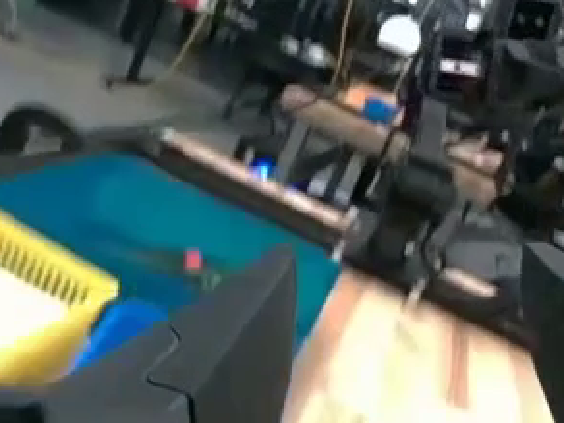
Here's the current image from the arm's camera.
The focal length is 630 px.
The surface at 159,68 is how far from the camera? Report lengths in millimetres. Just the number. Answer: 4986
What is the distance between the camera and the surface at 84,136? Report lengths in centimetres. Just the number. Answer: 75.2
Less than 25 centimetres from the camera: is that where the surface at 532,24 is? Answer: No
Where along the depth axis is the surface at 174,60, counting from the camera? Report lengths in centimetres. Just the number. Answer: 491.1
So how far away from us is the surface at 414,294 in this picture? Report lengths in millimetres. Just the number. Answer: 754
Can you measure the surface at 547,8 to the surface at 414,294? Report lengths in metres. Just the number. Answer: 0.366
